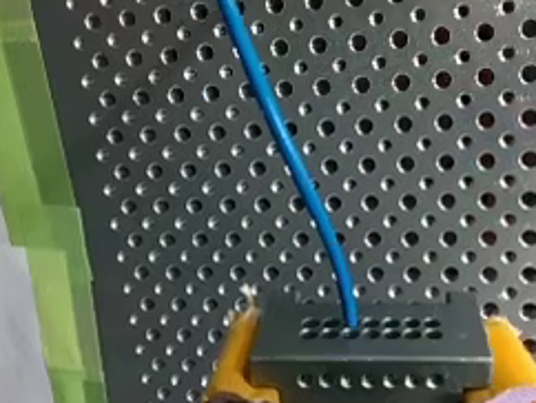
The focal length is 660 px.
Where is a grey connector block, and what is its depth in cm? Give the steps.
Location: (406, 362)
Endpoints: (253, 350), (488, 350)
Size in the image = 488 − 253 = 235 px
Actual size ≈ 4.0 cm
Distance = focal length × actual size ÷ size in the image = 660 × 4.0 ÷ 235 = 11.2 cm
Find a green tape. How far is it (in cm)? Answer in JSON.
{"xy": [54, 244], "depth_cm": 39.9}
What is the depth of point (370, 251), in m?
0.356
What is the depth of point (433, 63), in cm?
31.9
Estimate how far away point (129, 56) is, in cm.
35.2
